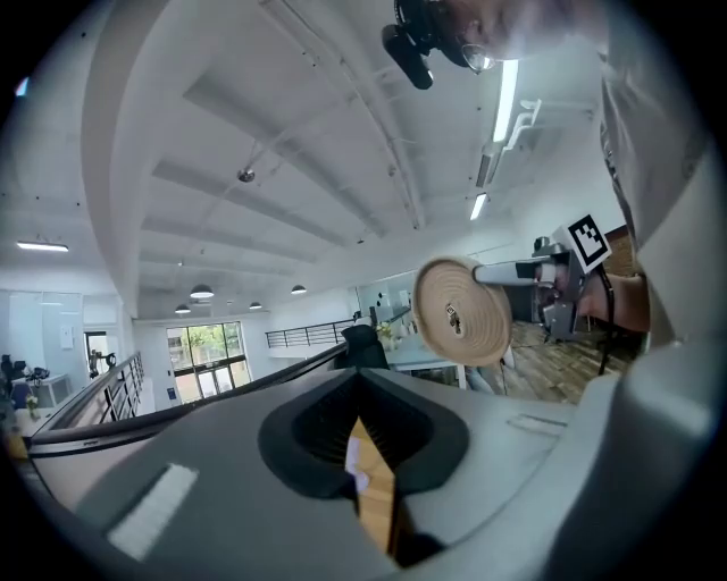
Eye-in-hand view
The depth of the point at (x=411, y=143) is 220 cm.
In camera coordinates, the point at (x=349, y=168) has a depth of 275 cm.
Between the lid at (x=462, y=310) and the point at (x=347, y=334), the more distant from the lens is the point at (x=347, y=334).
